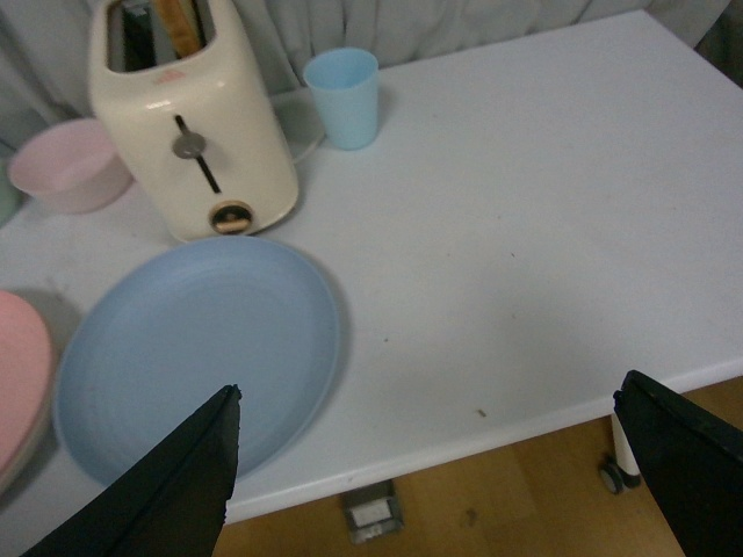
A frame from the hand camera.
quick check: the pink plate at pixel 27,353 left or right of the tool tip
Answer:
left
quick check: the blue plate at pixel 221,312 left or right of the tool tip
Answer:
left
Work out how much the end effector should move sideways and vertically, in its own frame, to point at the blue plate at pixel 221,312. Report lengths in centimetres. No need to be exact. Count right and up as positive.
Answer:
-14, -16
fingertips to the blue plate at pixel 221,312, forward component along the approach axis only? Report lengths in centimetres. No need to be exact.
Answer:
26
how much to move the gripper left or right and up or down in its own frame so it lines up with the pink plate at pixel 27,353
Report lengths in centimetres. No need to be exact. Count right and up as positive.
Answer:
-31, -18
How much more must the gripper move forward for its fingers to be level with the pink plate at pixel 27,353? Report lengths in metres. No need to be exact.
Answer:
0.24
